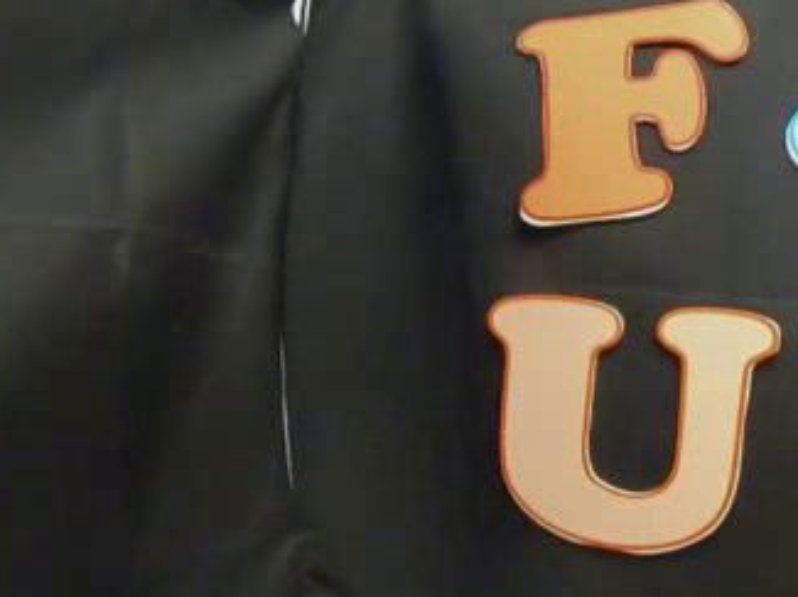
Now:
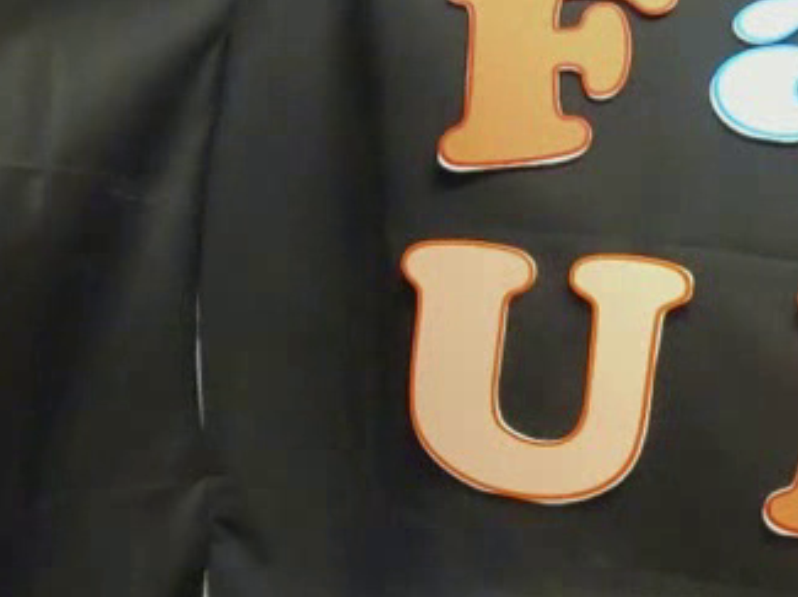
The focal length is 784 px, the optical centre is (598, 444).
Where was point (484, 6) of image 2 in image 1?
[556, 55]
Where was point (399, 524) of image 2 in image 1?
[489, 573]
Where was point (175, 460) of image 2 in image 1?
[266, 514]
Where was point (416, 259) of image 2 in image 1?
[502, 315]
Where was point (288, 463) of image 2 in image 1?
[380, 515]
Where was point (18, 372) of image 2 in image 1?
[109, 433]
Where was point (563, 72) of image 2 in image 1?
[640, 123]
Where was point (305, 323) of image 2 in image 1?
[393, 377]
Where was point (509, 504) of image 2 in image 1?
[603, 555]
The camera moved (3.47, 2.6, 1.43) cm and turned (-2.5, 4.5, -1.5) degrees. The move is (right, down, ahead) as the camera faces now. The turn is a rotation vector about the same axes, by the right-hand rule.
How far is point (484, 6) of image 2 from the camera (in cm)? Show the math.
In image 1: (556, 55)
Lens distortion: too large to triangulate
Depth ~ 81.2 cm
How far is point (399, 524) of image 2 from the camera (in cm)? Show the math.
In image 1: (489, 573)
Lens distortion: too large to triangulate
Depth ~ 90.4 cm
